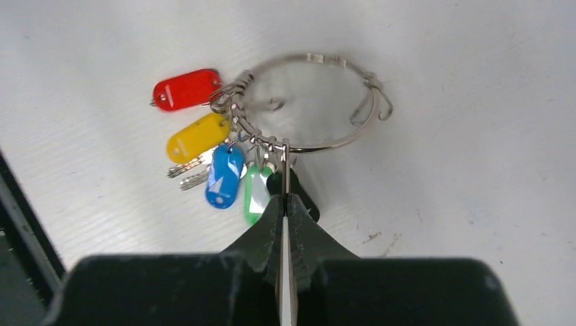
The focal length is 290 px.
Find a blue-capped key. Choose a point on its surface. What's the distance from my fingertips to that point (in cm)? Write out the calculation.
Where the fingertips would meet: pixel (285, 200), depth ≈ 14.9 cm
Blue-capped key: pixel (223, 183), depth ≈ 20.5 cm
Ahead = object depth - fingertip depth = 20.5 - 14.9 = 5.6 cm
Right of the fingertips ≈ -4.4 cm
Down from the fingertips ≈ -0.6 cm
Total distance = √(ahead² + right² + down²) = √(5.6² + (-4.4)² + (-0.6)²) = 7.1 cm
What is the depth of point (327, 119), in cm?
20.1
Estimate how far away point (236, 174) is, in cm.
20.4
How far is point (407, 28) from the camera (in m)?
0.188
